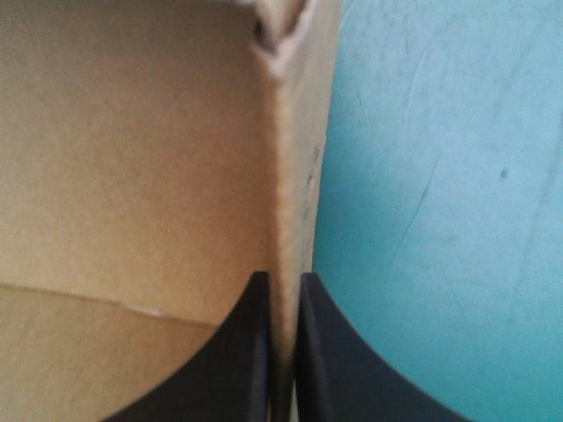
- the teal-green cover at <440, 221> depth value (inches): 8.3
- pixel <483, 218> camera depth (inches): 8.2
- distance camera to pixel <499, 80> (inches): 7.9
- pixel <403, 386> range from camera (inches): 2.7
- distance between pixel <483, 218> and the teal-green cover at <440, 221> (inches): 0.8
